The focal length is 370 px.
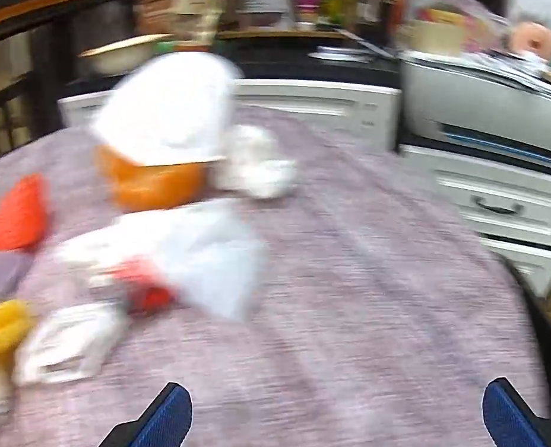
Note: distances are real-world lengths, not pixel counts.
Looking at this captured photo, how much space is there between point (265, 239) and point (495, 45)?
72.8cm

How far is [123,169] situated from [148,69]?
0.088 meters

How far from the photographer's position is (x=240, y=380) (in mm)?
173

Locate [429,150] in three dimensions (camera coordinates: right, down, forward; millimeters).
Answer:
(283, -146, 636)

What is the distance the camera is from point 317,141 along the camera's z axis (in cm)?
40.3

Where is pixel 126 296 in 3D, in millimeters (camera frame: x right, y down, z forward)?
(-84, 37, 189)

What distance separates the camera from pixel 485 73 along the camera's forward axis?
496 mm

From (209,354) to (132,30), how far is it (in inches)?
44.71

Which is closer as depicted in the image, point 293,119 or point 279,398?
point 279,398

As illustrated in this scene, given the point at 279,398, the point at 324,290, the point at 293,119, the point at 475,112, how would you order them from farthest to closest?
the point at 475,112 > the point at 293,119 > the point at 324,290 > the point at 279,398

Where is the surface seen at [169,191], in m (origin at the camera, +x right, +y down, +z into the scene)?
(-0.079, -0.025, 0.265)

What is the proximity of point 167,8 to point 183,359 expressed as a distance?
98.1cm

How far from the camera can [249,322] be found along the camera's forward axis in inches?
8.02

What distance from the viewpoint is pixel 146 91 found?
0.279 m

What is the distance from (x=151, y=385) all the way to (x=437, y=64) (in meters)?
0.599

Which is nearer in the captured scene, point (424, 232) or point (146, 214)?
point (146, 214)

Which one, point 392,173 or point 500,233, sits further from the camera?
point 500,233

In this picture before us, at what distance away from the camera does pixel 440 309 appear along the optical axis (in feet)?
0.658

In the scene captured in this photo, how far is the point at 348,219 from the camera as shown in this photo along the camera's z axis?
28.0 cm

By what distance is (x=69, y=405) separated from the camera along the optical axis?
0.528 feet

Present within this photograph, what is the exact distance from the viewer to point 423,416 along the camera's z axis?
0.481 ft

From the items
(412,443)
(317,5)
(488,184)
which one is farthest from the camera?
(317,5)

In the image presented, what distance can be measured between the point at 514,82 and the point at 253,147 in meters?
0.473
